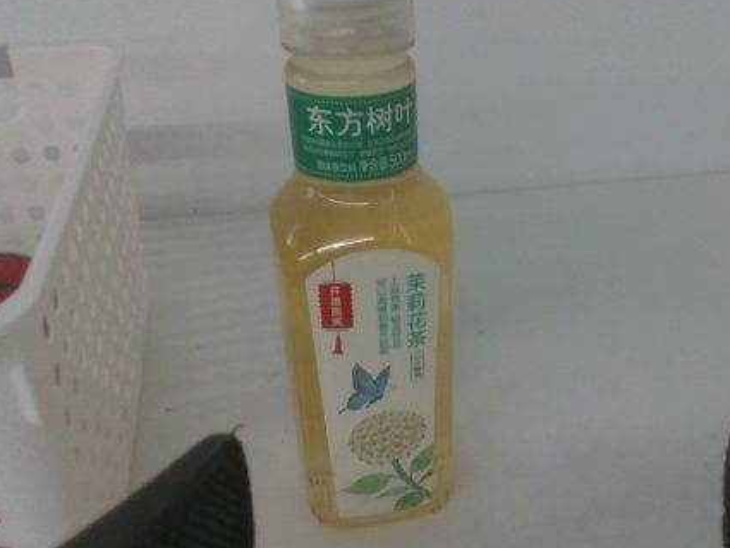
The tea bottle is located 13.5 cm from the end effector's fingertips.
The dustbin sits 16.5 cm from the gripper's fingertips.
